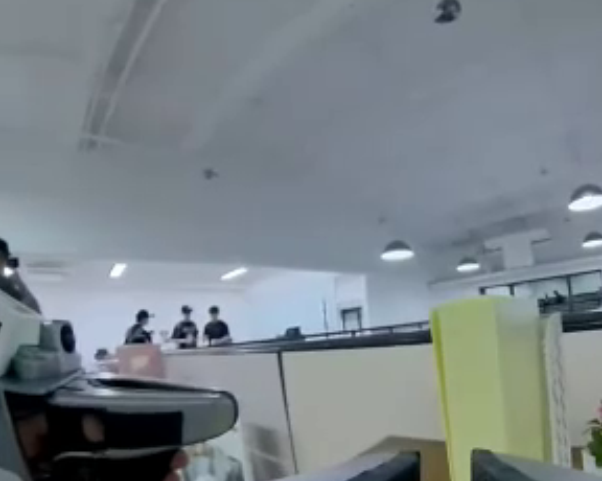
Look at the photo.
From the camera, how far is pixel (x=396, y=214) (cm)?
I'd say 542.4 centimeters.

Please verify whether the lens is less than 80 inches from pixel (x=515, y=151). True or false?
false

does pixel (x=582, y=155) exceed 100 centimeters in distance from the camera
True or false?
true

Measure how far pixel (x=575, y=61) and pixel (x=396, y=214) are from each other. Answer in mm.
I'd say 3671 millimeters.

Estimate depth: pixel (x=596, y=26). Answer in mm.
Pixel (x=596, y=26) sits about 1744 millimeters away.

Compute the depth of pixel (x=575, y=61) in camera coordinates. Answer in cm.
Roughly 213.6 centimeters from the viewpoint.

